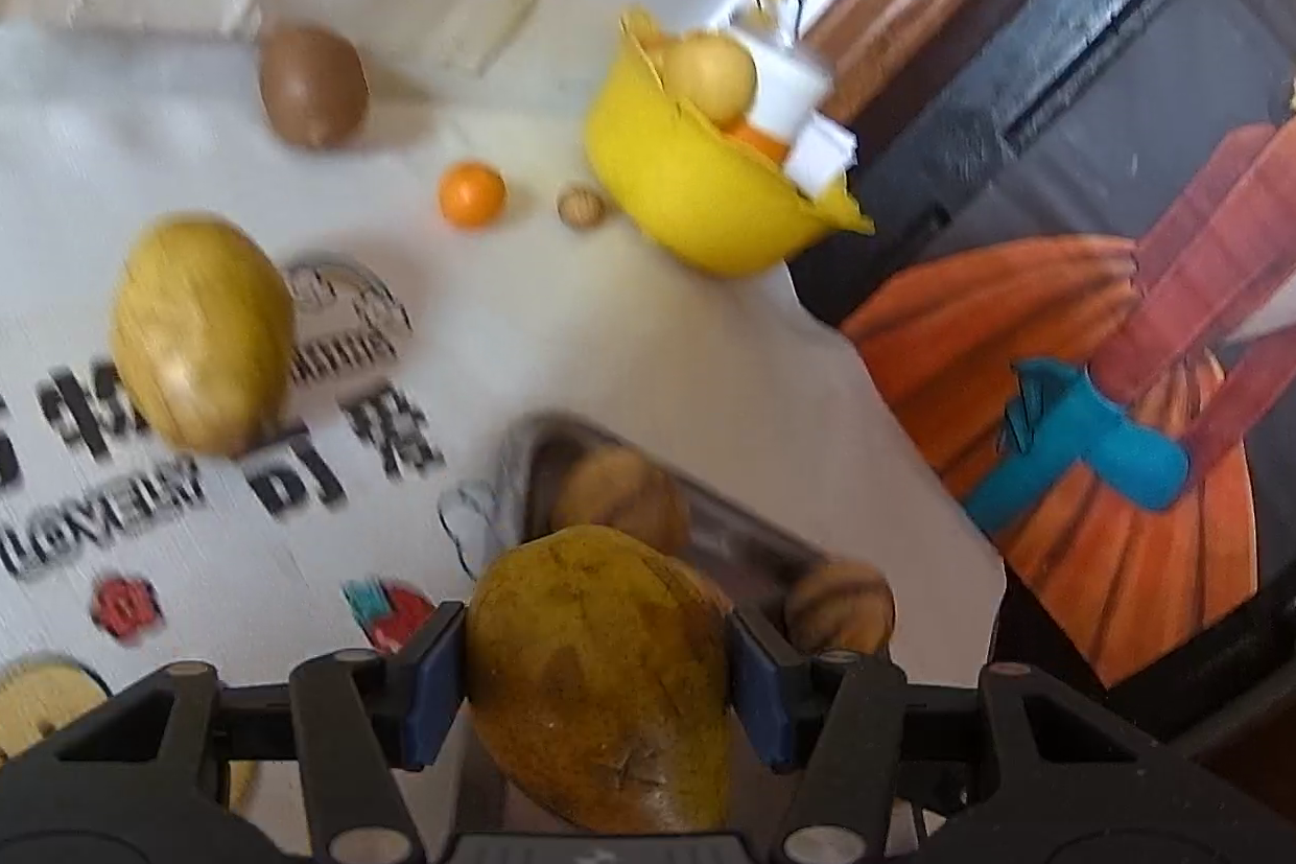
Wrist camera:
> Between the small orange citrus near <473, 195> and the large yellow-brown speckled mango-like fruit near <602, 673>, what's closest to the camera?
The large yellow-brown speckled mango-like fruit.
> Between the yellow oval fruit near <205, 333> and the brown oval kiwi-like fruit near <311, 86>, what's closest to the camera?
The yellow oval fruit.
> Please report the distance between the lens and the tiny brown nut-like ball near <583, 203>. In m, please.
0.438 metres.
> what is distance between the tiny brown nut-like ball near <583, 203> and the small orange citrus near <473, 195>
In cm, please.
9.7 centimetres.
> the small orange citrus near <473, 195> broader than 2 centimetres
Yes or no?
Yes.
